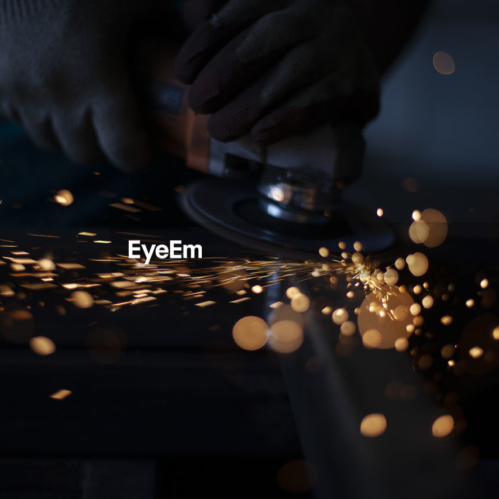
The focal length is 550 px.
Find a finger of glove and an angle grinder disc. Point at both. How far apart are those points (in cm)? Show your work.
Finger of glove: at (318, 108), depth ≈ 28.8 cm
Angle grinder disc: at (274, 232), depth ≈ 33.1 cm
Offset in the image plane ≈ 6.6 cm
Depth offset = 33.1 − 28.8 = 4.3 cm
Total distance = √(offset in the image plane² + depth offset²) = √(6.6² + 4.3²) = 7.9 cm
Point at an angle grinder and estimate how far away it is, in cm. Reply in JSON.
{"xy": [264, 175], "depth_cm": 35.2}
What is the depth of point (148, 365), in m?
0.260
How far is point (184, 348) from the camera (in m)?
0.270
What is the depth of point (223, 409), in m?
0.259
